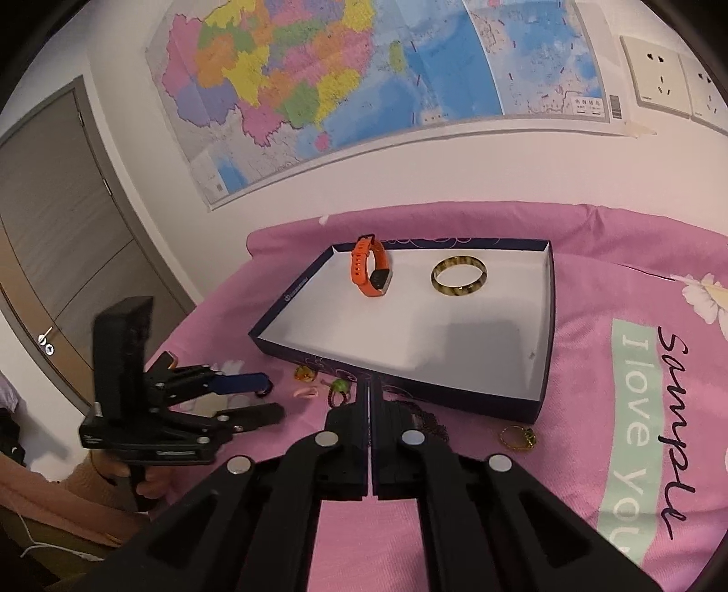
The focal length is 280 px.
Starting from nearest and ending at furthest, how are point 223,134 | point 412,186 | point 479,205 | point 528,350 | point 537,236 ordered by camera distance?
point 528,350 → point 537,236 → point 479,205 → point 412,186 → point 223,134

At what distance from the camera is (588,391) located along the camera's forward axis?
150 mm

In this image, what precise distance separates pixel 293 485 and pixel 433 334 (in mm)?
204

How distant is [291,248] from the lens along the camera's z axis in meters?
0.560

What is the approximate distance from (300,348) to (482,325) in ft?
0.620

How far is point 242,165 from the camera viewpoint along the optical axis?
0.510 meters

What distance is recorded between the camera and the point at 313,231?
0.508 m

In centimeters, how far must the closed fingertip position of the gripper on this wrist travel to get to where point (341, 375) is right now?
11.5

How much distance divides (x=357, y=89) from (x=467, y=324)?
1.115 ft

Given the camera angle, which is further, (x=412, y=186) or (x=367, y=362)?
(x=412, y=186)

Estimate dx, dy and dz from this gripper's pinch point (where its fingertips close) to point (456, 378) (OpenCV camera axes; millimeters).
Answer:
(70, 13, 77)

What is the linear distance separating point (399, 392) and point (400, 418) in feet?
0.375

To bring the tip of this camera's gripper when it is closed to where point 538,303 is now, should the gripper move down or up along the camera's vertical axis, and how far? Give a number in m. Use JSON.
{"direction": "up", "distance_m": 0.048}

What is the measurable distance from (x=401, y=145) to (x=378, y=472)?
38.8cm

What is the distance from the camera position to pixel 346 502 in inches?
6.34

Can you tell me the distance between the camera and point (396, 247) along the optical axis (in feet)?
1.145

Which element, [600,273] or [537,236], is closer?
[600,273]

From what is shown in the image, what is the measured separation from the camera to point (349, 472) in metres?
0.072

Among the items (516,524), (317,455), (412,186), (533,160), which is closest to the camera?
(516,524)

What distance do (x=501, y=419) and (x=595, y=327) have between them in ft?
0.396

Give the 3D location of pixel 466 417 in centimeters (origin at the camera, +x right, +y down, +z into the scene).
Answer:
(7.2, 7.3, 18.0)

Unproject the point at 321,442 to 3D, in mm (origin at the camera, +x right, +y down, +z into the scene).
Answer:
(-14, 40, 81)

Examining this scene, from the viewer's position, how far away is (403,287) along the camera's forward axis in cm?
31.4

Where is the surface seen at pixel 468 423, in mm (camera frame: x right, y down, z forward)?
(72, 76, 176)

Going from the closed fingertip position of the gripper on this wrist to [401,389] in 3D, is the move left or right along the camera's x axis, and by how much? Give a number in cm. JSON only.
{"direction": "right", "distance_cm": 2.6}

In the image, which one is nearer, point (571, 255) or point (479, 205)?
point (571, 255)

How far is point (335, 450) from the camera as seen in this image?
7.9 centimetres
